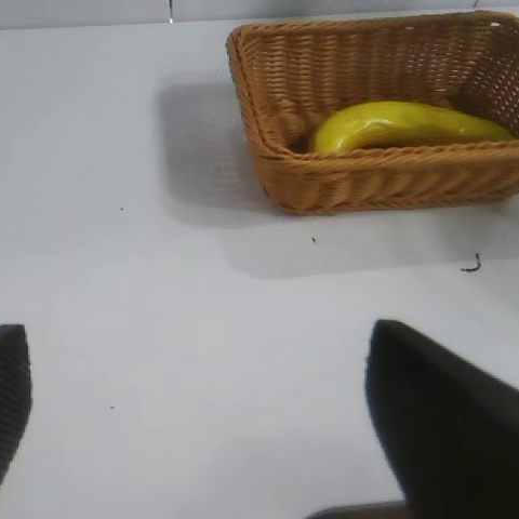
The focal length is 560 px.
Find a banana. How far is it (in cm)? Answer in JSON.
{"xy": [403, 121], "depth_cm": 44.5}
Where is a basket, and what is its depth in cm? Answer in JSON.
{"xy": [371, 178], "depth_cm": 38.8}
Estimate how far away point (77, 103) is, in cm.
51.7
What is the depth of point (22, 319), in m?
0.377
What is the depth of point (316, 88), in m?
0.504
